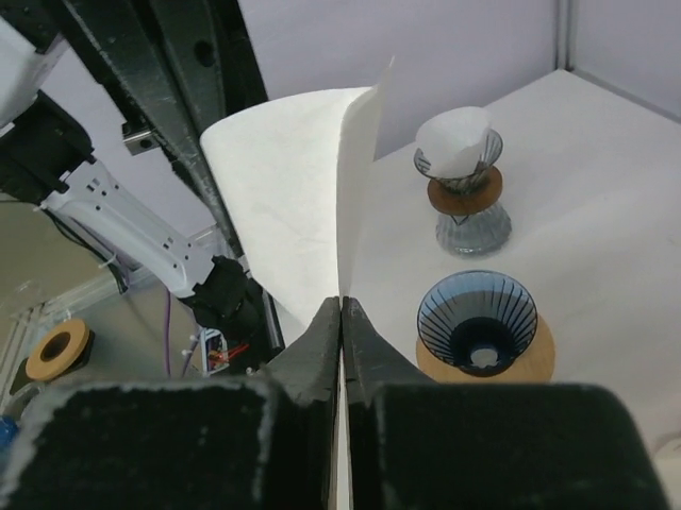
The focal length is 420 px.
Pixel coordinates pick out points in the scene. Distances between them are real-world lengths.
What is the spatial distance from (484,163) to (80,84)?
0.631 metres

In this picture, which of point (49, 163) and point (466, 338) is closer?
point (466, 338)

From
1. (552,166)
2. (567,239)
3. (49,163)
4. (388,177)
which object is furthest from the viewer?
(388,177)

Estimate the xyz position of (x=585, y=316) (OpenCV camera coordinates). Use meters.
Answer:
(0.292, 0.071, 0.501)

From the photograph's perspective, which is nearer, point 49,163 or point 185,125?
point 185,125

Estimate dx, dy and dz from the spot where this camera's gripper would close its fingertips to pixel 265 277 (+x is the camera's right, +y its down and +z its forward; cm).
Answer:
(-3.3, -0.8, 2.8)

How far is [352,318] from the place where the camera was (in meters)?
0.117

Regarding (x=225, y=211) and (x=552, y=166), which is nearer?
(x=225, y=211)

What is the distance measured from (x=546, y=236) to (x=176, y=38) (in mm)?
562

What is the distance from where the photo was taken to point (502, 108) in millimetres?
816

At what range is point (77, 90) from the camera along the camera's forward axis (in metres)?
0.660

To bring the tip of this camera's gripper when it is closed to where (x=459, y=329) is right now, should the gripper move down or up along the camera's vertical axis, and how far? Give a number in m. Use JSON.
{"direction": "down", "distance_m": 0.051}

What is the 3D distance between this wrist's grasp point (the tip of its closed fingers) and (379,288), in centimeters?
49.1

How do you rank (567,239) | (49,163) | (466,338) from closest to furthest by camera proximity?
(466,338) < (49,163) < (567,239)

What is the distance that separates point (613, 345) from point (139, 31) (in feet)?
1.734

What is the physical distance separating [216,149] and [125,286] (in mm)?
823

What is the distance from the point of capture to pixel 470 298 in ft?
1.242

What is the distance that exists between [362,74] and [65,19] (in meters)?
0.662

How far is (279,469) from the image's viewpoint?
0.038 m

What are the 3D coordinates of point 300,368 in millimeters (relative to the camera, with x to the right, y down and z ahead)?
(-9, 22, 84)

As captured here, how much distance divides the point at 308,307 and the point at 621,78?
2.741 ft

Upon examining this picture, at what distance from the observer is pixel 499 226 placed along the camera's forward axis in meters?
0.584

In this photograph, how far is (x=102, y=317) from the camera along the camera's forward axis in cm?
82.9

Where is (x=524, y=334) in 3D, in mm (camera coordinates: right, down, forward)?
(143, 61, 332)

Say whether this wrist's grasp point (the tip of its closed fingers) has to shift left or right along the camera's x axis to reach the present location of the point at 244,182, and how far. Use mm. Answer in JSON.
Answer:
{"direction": "left", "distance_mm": 37}

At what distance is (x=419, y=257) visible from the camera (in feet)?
2.121

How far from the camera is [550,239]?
587mm
